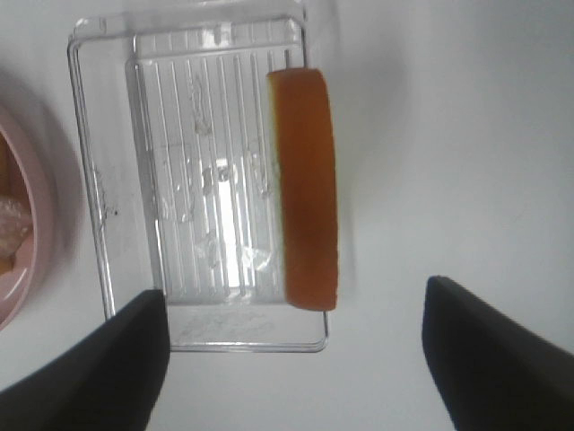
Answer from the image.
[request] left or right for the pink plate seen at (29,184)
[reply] Left.
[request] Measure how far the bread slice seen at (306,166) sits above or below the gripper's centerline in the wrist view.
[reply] Up: 2.6 centimetres.
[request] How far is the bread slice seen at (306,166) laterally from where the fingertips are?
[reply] Right: 0.8 centimetres.
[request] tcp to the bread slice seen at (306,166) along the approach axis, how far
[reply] About 5.1 centimetres.
